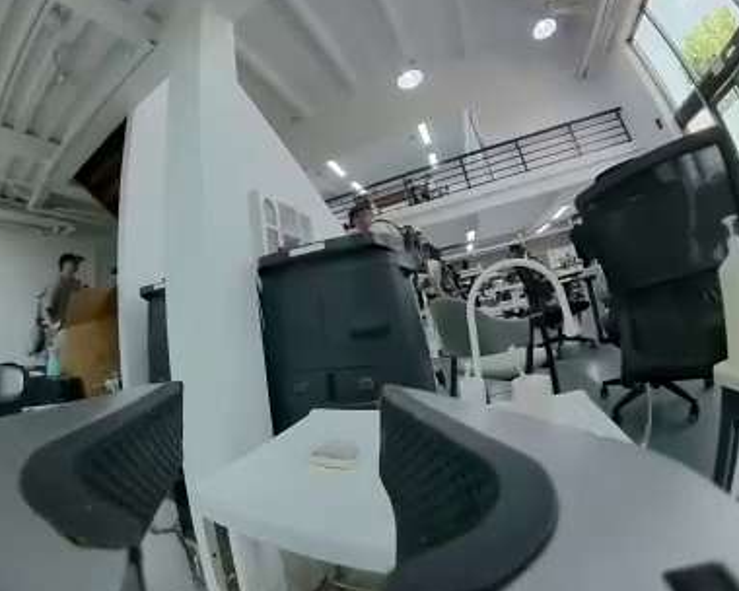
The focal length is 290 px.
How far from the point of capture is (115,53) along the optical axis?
1011mm

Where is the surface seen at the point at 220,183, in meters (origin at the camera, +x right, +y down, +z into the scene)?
(-0.490, -0.376, 0.856)

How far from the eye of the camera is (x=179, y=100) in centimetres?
80.9

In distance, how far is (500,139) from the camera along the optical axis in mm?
5353

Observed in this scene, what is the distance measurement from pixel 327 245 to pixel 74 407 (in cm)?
87.9

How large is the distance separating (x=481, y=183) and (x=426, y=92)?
2.054 meters

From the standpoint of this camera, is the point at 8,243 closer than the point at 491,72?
Yes

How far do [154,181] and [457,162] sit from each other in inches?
229.32

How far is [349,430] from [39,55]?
2697mm

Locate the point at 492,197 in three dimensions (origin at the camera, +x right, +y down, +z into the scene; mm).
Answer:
(2401, -1766, 5488)

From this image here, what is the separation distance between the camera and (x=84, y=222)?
99.09 inches

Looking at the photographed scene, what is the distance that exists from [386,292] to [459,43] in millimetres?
5691

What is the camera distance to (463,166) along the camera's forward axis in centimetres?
558.5

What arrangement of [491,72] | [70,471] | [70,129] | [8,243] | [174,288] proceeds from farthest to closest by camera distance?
[491,72], [8,243], [70,129], [174,288], [70,471]

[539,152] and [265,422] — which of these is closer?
[265,422]

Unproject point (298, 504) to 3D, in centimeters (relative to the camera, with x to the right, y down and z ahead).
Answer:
(-10.2, 37.1, 46.8)

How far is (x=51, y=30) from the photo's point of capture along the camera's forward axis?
0.612 metres

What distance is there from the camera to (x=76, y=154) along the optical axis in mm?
1476

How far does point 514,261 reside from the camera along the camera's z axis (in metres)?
0.613

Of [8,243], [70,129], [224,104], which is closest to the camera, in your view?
[224,104]

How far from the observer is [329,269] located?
972 mm

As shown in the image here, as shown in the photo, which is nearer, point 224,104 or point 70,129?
point 224,104

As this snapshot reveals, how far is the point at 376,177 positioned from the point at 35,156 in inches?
243.26
